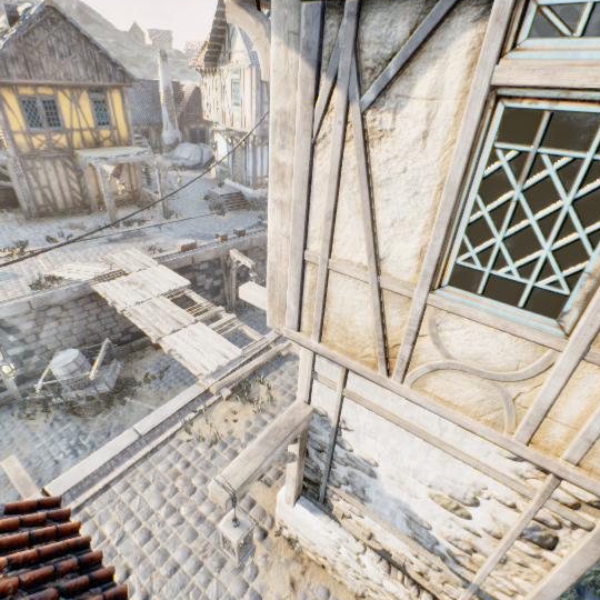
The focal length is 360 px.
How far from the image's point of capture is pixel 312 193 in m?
3.07

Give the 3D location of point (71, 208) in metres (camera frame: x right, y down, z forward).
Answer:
(-12.29, -4.89, 18.65)

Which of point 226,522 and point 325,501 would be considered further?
point 325,501

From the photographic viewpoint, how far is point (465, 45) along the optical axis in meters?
2.10

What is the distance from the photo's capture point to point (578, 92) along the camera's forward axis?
75.3 inches

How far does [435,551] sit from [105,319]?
13124 mm

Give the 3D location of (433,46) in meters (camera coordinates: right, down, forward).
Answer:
(0.79, -1.50, 2.19)

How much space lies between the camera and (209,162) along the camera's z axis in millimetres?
29720

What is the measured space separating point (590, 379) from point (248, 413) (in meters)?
6.72

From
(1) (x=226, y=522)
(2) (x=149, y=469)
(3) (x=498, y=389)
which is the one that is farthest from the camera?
(2) (x=149, y=469)

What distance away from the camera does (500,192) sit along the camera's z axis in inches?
89.6

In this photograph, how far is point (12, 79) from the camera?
14920 mm

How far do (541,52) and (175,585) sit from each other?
7.12 metres

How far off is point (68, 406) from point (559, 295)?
14.0 metres

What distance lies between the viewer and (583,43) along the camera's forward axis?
1836mm

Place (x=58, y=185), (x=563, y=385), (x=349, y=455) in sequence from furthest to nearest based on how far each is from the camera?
(x=58, y=185) → (x=349, y=455) → (x=563, y=385)

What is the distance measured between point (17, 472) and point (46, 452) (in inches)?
169

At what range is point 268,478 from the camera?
6.70 meters

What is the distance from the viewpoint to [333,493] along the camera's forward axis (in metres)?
5.01

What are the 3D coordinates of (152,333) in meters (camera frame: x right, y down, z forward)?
(-4.25, 0.99, 10.01)

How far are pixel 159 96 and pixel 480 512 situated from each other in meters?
36.4

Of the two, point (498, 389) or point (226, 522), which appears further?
point (226, 522)

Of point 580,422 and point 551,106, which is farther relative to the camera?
point 580,422
